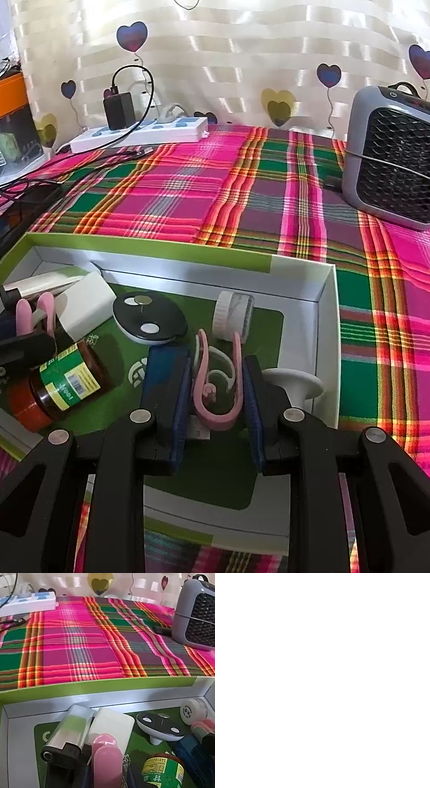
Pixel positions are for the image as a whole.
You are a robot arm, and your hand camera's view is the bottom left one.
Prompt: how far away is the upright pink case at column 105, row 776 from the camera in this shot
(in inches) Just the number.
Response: 4.0

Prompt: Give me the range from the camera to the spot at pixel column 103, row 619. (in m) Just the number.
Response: 0.363

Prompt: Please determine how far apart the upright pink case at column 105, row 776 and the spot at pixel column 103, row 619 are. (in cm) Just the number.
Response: 31.8

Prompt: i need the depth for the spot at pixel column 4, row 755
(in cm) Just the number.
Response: 12.1

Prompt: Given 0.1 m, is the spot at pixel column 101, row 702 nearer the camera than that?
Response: No.

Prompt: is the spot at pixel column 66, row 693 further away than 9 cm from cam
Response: Yes.

